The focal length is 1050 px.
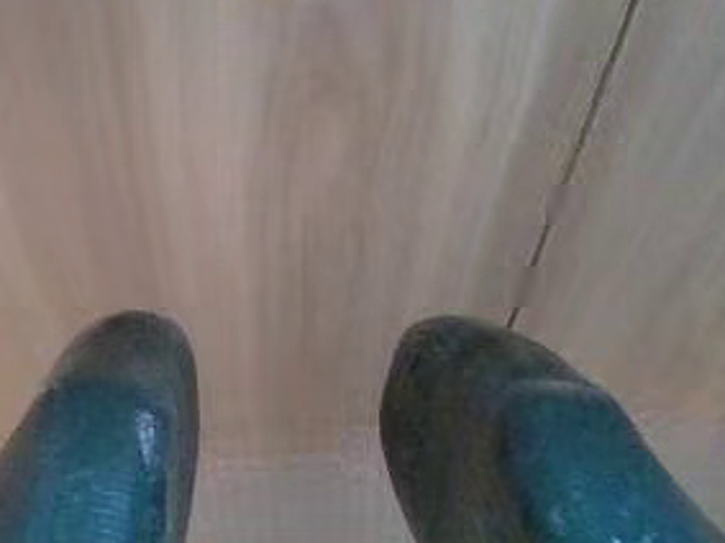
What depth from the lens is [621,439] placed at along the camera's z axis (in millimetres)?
71

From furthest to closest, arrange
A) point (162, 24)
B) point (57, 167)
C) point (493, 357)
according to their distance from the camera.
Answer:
point (57, 167)
point (162, 24)
point (493, 357)

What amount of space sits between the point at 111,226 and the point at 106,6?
0.092 metres

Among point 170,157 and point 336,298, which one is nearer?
point 170,157

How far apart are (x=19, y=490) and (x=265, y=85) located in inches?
8.84

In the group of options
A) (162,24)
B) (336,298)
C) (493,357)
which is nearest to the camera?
(493,357)

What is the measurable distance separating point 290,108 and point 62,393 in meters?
0.222

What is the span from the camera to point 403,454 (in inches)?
3.95

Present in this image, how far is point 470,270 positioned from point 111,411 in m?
0.302

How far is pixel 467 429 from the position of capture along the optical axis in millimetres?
80

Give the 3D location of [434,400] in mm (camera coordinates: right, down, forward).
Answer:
(6, 11, 90)

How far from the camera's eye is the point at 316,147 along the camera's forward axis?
0.302m

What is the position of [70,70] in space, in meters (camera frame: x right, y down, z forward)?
(-0.077, -0.053, 0.261)

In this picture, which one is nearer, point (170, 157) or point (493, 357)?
point (493, 357)

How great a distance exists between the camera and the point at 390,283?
0.365 metres

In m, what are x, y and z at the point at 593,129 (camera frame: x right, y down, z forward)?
(0.066, -0.041, 0.311)

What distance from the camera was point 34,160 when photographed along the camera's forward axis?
0.289 m

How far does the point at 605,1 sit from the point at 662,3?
15 millimetres

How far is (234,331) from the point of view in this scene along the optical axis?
0.377m

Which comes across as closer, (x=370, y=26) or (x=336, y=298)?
(x=370, y=26)

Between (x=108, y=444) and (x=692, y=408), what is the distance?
1.443 ft

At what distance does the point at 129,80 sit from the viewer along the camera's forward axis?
0.268 m

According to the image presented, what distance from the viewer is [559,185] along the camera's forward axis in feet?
1.090
